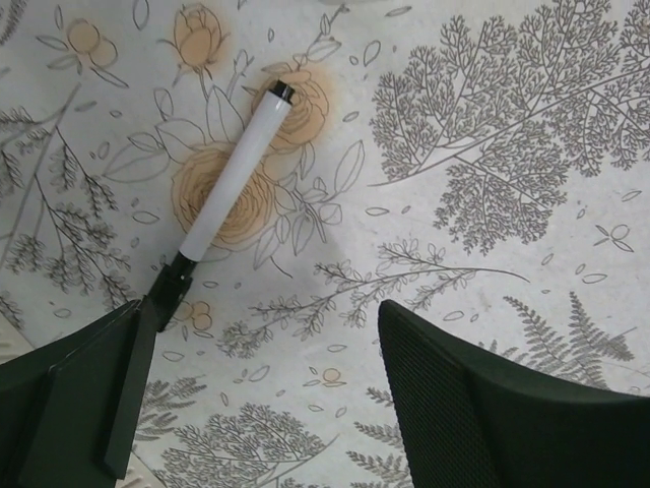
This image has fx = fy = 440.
To place the cloth located at 473,188 at the marker located at 172,285, which direction across the image would it travel, left or right?
left
moving the gripper 1.9 cm forward: do the fingertips end up short of the cloth located at 473,188? Return a boolean.
true
Direction in the image for moving the marker located at 172,285 to the cloth located at 473,188? Answer up or down.
up
